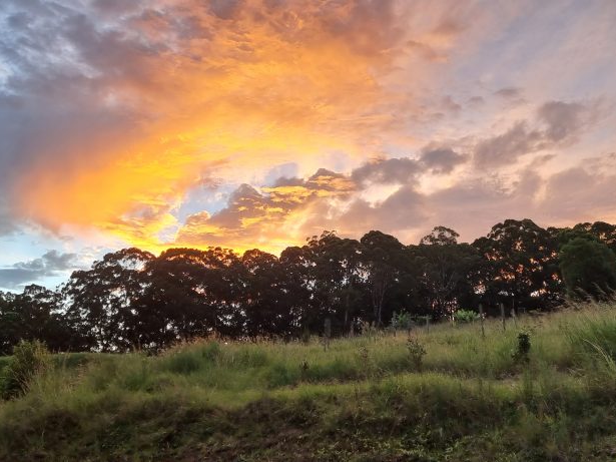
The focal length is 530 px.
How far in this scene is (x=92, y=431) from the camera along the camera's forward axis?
8305mm

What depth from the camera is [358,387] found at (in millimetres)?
8017

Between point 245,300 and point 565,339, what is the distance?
1693 inches

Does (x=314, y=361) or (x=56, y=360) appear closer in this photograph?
(x=314, y=361)

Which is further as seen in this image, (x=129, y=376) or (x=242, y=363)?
(x=242, y=363)

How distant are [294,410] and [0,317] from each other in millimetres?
46126

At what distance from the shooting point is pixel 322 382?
1026 centimetres

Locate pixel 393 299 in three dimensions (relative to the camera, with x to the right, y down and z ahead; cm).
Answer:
(843, 671, 5151)

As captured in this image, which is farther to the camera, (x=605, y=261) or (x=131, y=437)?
(x=605, y=261)

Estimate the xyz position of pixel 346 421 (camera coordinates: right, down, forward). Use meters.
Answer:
(0.52, 2.56, 7.07)

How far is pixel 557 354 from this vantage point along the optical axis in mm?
9715

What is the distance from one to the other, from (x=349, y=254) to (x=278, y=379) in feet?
133

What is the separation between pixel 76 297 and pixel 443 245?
113 feet

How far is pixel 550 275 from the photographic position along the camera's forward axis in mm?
51505

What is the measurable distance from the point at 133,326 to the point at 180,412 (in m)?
40.7

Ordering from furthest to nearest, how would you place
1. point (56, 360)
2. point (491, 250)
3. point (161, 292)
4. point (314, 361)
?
point (491, 250)
point (161, 292)
point (56, 360)
point (314, 361)

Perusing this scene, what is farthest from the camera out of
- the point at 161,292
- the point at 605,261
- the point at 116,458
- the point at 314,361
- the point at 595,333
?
the point at 161,292

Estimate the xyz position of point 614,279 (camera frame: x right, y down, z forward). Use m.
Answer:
(19.96, 3.14, 33.33)

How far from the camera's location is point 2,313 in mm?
46334

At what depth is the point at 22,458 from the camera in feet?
26.7

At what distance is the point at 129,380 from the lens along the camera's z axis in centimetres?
1070

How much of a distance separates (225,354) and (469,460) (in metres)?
8.65

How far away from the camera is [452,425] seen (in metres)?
6.55
